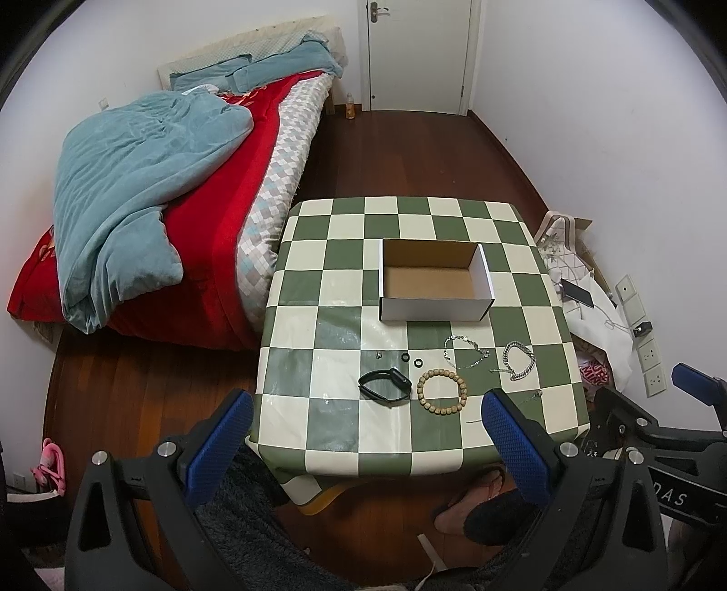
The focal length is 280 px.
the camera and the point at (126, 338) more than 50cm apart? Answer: yes
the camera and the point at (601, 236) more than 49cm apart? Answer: yes
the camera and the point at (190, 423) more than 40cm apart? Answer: yes
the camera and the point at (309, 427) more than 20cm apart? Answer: yes
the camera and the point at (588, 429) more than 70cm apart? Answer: no
